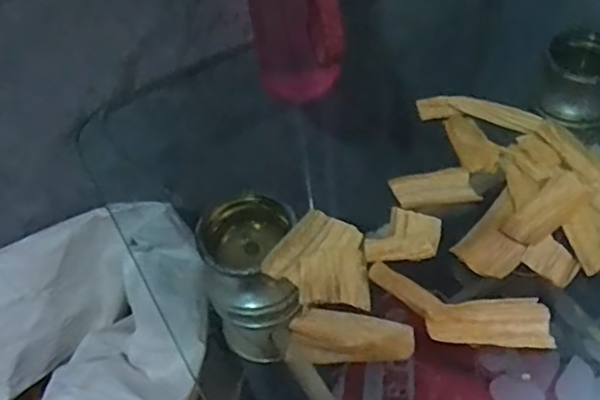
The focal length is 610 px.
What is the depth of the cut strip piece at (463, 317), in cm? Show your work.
Endpoints: (369, 277), (550, 318)
Physical size ≈ 11.3 cm
Size in pixels = √((550 − 369)² + (318 − 277)²) = 186 px
Distance = focal length × physical size / size in pixels = 610 × 11.3 / 186 = 37.1 cm
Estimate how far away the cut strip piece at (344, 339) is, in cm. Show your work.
Endpoints: (290, 335), (414, 336)
Physical size ≈ 7.4 cm
Size in pixels = √((414 − 290)² + (336 − 335)²) = 124 px
Distance = focal length × physical size / size in pixels = 610 × 7.4 / 124 = 36.4 cm
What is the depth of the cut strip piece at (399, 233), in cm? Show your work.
Endpoints: (365, 237), (440, 237)
Physical size ≈ 5.0 cm
Size in pixels = 440 − 365 = 75 px
Distance = focal length × physical size / size in pixels = 610 × 5.0 / 75 = 40.7 cm
